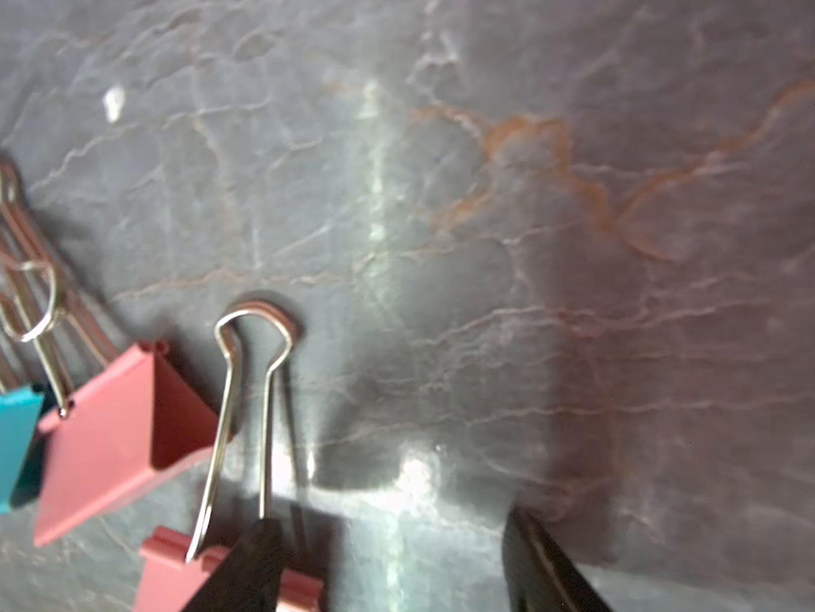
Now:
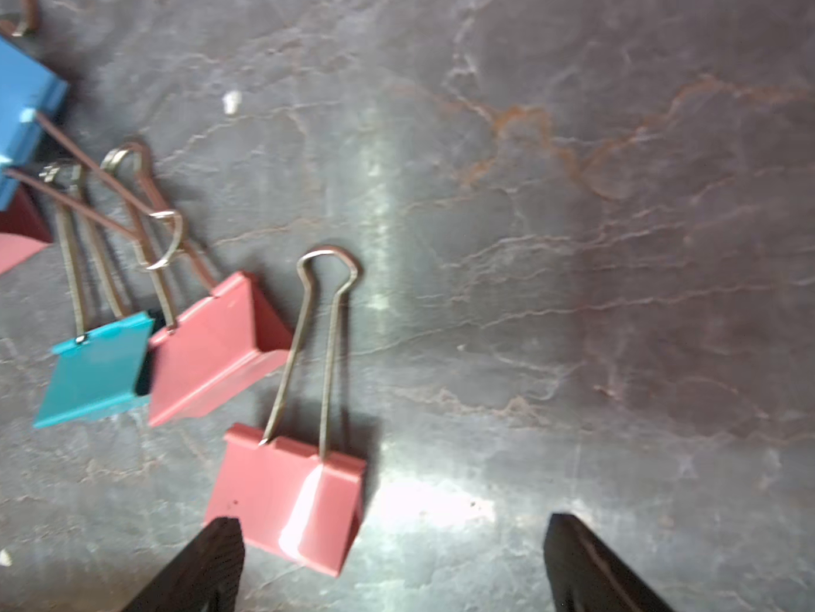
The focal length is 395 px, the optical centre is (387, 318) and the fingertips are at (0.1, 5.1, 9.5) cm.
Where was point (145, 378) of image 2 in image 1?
[34, 476]
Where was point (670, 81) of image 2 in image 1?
[768, 78]
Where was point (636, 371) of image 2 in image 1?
[682, 495]
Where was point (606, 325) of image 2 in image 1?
[642, 433]
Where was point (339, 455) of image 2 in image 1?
[290, 573]
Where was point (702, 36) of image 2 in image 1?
out of view
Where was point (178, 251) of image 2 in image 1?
[60, 313]
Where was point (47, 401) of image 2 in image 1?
out of view
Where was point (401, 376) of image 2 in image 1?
[363, 477]
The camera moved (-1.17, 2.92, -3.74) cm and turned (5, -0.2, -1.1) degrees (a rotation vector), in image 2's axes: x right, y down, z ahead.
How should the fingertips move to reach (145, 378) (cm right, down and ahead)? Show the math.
In image 1: (34, 476)
Lens distortion: small
Without the rotation = (34, 476) rotated by (-5, 0.2, 1.1) degrees = (19, 510)
Disparity in y = 510 - 378 = 132 px
Pixels from centre = 510 - 318 = 192 px
Depth = (focal length · move down - pixels from centre · move ahead) / disparity = (395 · 2.92 - 192 · (-3.74)) / 132 = (1153.4 - (-718.08)) / 132 = 1871.48 / 132 = 14.2 cm
Right of the camera ≈ -8.7 cm
Down from the camera ≈ 2.0 cm
Offset = (right, down, depth) - fingertips = (-8.7, 2.0, 14.2) - (0.1, 5.1, 9.5) = (-8.8, -3.1, 4.7) cm
Between the fingers? no
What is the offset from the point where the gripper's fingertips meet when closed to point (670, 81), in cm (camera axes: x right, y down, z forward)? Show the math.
In image 1: (768, 78)
Lens distortion: small
Without the rotation = (768, 78) rotated by (-5, 0.2, 1.1) degrees = (757, 129)
Disparity in x = 757 - 670 = 87 px
Pixels from centre = 757 - 387 = 370 px
Depth = (focal length · move right - pixels from centre · move ahead) / disparity = (395 · (-1.17) - 370 · (-3.74)) / 87 = (-462.15 - (-1383.8)) / 87 = 921.65 / 87 = 10.6 cm
Right of the camera ≈ 7.6 cm
Down from the camera ≈ -6.0 cm
Offset = (right, down, depth) - fingertips = (7.6, -6.0, 10.6) - (0.1, 5.1, 9.5) = (7.5, -11.1, 1.1) cm
Between the fingers? no
